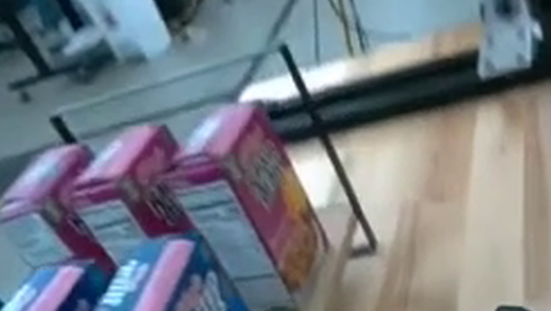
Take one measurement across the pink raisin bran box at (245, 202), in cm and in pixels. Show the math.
Real size ≈ 12.5 cm
Edges: (203, 124), (299, 302)
Apparent size = √((299 - 203)² + (302 - 124)²) = 202 px
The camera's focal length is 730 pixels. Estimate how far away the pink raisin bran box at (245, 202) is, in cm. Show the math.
Depth = focal length · real size / apparent size = 730 · 12.5 / 202 = 45.2 cm
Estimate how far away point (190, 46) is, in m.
4.239
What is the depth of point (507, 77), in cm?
67.3
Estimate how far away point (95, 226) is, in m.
0.457
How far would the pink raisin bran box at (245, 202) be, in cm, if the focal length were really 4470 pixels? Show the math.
Depth = focal length · real size / apparent size = 4470 · 12.5 / 202 = 276.6 cm
